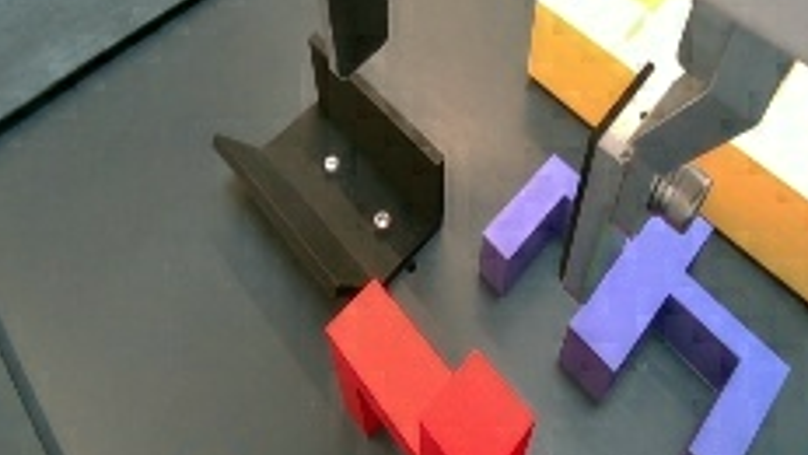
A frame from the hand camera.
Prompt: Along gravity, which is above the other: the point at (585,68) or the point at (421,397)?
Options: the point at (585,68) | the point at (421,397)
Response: the point at (421,397)

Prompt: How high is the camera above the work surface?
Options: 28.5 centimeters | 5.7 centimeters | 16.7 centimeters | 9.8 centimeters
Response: 28.5 centimeters

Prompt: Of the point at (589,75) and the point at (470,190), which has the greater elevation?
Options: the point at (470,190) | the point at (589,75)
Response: the point at (589,75)

